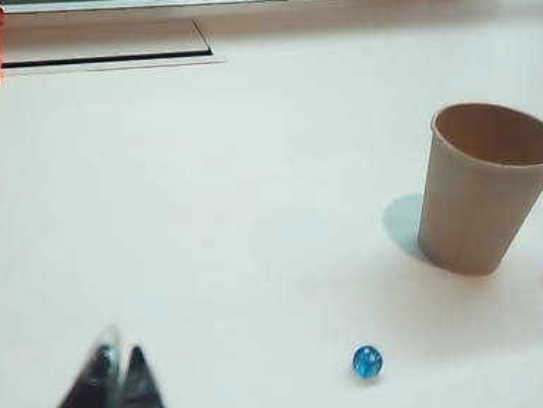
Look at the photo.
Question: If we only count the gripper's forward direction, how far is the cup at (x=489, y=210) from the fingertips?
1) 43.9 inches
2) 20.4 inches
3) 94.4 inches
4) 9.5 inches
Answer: 4)

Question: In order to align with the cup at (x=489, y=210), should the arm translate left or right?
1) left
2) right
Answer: 2)

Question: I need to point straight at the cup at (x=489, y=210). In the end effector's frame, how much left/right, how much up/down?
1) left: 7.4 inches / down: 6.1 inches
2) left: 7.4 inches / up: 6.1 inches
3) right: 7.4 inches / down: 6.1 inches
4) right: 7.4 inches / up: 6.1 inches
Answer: 3)

